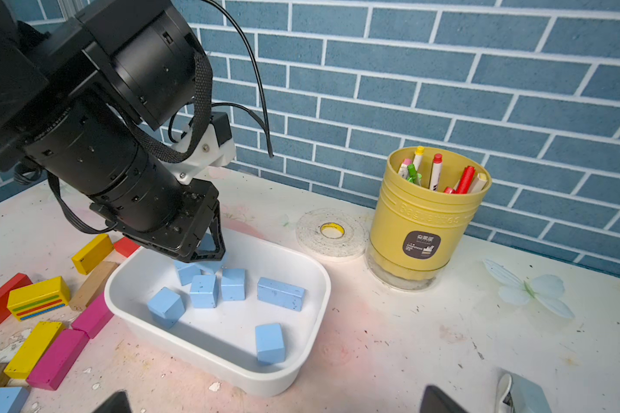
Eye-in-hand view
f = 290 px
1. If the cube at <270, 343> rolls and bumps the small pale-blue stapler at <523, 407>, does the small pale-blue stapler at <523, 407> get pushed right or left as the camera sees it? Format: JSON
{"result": "right"}
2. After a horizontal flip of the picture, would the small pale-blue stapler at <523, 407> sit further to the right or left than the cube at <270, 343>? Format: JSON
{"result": "left"}
